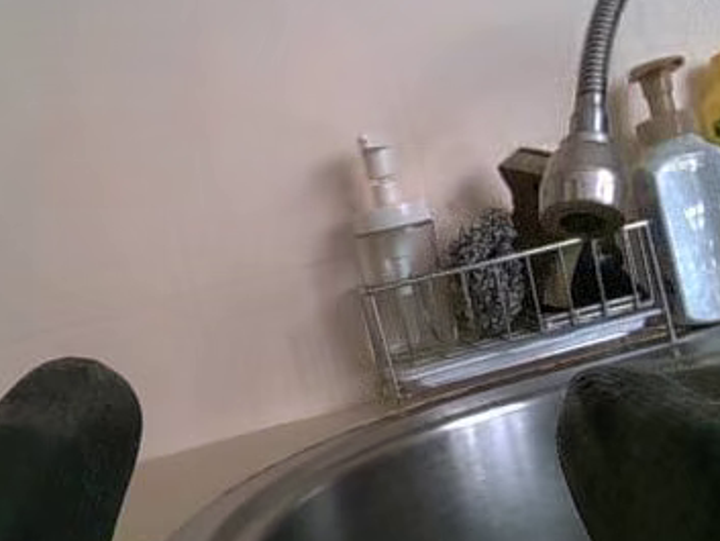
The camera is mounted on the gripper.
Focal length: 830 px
- Which one is more in the foreground, the spot at pixel (384, 452) or the spot at pixel (686, 450)?
1: the spot at pixel (384, 452) 2: the spot at pixel (686, 450)
- 2
- Which one is more in the foreground, the spot at pixel (576, 133) or the spot at pixel (347, 3)?
1: the spot at pixel (347, 3) 2: the spot at pixel (576, 133)
- 2
- is the camera less than 100 cm away from the spot at pixel (537, 3)
1: Yes 2: No
- 1
- For this image, determine the depth of the spot at pixel (337, 62).
1: 63 cm 2: 30 cm
- 1
- What is the distance between the camera and the spot at pixel (490, 68)?
1: 116 cm 2: 64 cm
- 2
- Not the pixel distance, the real one: how far is the spot at pixel (686, 450) from the spot at pixel (347, 3)?
1: 35 cm 2: 101 cm 3: 21 cm 4: 60 cm
- 4
